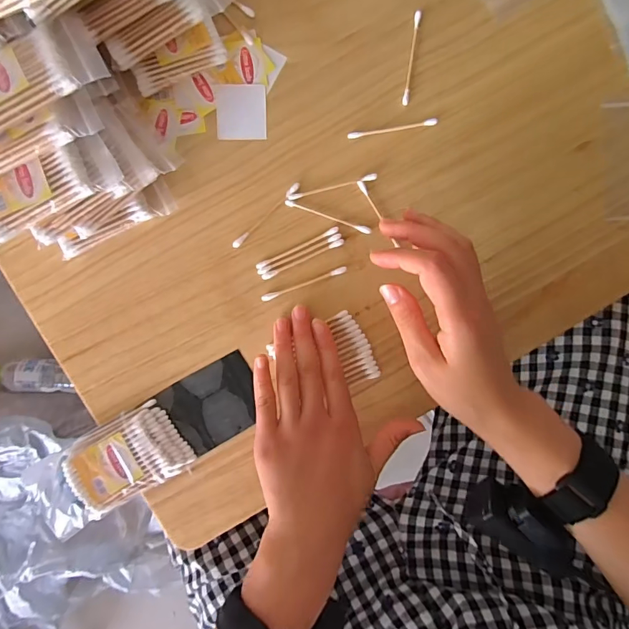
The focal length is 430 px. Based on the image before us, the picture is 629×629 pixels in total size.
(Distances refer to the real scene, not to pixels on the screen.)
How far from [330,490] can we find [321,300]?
138 millimetres

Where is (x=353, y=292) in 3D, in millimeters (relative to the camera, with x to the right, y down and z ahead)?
(30, -19, 349)

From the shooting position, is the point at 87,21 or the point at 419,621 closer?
the point at 87,21

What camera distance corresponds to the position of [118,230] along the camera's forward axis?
32.6cm

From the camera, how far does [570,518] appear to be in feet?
0.935

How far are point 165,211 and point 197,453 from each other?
7.75 inches

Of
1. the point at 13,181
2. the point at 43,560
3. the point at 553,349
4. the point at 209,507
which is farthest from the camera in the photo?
the point at 43,560

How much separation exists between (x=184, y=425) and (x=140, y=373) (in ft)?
0.181

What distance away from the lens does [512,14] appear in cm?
33.0

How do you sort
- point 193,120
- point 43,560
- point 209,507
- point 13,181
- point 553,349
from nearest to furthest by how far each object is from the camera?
point 13,181
point 193,120
point 209,507
point 553,349
point 43,560

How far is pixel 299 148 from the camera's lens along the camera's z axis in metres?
0.335

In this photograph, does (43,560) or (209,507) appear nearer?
(209,507)

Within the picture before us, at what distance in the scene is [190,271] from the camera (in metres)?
0.345

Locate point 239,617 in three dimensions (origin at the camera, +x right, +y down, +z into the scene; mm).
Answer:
(-47, 185, 278)

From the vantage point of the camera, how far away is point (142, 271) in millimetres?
343

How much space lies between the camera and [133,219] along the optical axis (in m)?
0.323

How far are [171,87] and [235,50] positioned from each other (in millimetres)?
58

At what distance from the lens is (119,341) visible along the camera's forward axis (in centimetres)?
34.6

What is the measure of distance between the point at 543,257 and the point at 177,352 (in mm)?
309

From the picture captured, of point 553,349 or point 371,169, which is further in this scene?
point 553,349

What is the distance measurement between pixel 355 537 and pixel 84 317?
29.5 cm

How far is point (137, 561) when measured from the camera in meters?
0.765

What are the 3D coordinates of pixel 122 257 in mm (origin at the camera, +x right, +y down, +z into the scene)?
(-155, -46, 339)
